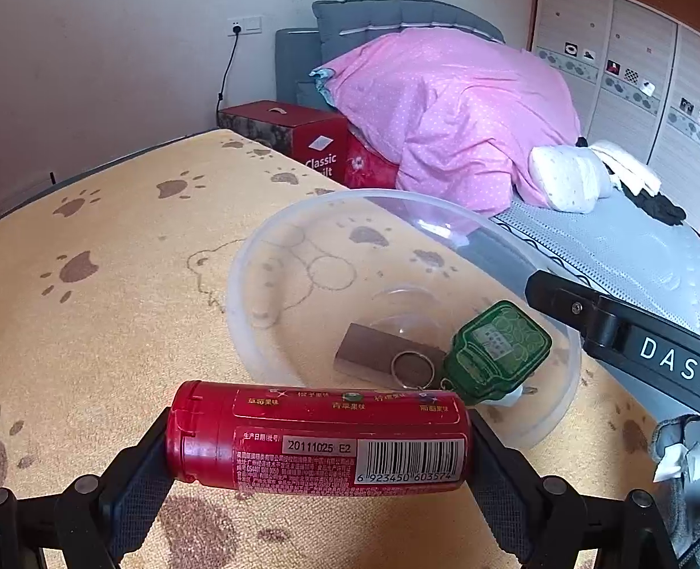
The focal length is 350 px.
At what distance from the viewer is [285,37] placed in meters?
1.330

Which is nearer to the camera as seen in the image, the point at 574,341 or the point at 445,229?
the point at 574,341

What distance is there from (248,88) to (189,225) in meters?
1.466

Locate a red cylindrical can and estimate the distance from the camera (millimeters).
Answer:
(319, 443), 87 millimeters

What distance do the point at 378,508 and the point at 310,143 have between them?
1228mm

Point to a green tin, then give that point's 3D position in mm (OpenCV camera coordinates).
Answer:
[496,349], at (75, 32, 166)

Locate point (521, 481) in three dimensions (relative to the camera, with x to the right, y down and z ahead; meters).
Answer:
(0.044, 0.047, 0.069)

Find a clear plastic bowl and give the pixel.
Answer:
(236, 291)

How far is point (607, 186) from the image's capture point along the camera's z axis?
125.3 centimetres

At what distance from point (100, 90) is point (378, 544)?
1.593 metres

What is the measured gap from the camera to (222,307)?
0.721 ft

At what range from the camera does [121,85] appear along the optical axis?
1.030 meters

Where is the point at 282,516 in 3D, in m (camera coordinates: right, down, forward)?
(-0.028, 0.104, 0.131)

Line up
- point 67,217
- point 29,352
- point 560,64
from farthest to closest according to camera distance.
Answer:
1. point 560,64
2. point 67,217
3. point 29,352

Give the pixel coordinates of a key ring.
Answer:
(428, 371)

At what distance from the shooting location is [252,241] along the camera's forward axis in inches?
8.65

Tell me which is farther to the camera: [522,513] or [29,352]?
[29,352]

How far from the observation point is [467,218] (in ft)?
0.919

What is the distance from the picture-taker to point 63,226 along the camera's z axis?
275 mm

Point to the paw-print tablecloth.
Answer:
(91, 297)

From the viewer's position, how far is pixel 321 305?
0.232 metres

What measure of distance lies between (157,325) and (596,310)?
0.761ft
